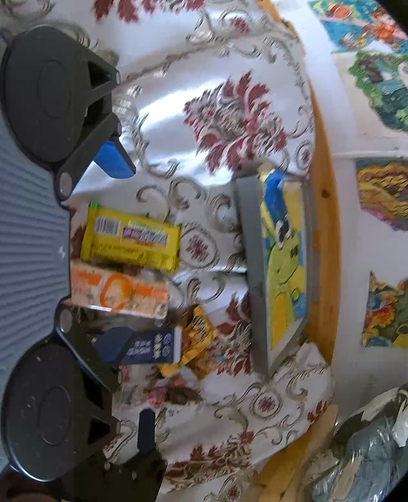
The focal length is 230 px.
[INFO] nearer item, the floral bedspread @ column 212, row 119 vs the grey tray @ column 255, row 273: the floral bedspread
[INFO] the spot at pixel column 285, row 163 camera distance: 367 millimetres
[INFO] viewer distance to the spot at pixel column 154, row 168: 257 millimetres
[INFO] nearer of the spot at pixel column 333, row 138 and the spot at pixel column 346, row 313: the spot at pixel column 333, row 138
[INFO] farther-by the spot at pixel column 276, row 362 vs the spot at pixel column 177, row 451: 155 millimetres
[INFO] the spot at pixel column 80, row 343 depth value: 65 millimetres
